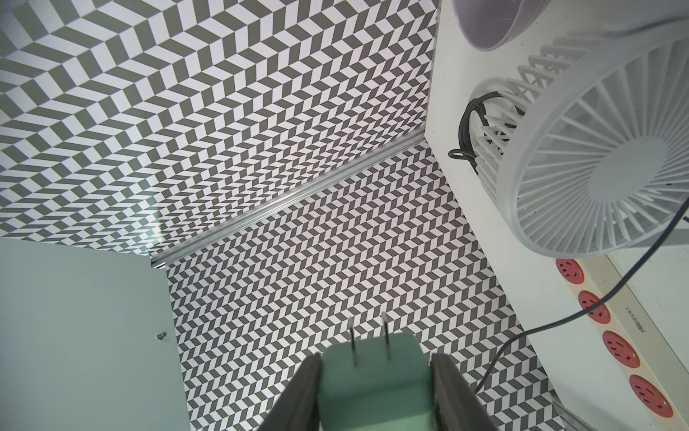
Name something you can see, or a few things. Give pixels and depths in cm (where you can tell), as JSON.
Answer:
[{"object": "green plug adapter", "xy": [372, 388], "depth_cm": 8.9}, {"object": "white desk fan", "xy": [614, 164]}]

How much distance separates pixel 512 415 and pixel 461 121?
659 millimetres

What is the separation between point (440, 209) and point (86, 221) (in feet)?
2.77

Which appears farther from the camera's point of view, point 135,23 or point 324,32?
point 324,32

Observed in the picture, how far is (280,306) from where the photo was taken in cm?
70.0

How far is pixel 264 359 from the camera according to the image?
680mm

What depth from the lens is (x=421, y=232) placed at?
26.92 inches

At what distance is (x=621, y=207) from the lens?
15.2cm

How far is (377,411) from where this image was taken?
0.09 m

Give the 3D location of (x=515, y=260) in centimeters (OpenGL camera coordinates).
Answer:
(29.9, -6.4, -46.3)

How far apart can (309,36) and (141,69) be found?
9.65 inches

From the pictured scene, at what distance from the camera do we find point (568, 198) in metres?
0.15

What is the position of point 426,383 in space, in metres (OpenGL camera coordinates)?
(0.025, -0.056, -0.091)

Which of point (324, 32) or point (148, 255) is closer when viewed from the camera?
point (324, 32)

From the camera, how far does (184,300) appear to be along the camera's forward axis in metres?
0.75

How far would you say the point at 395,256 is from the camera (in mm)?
682

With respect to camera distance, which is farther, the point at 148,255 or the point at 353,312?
the point at 148,255

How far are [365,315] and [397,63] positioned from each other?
57.6cm
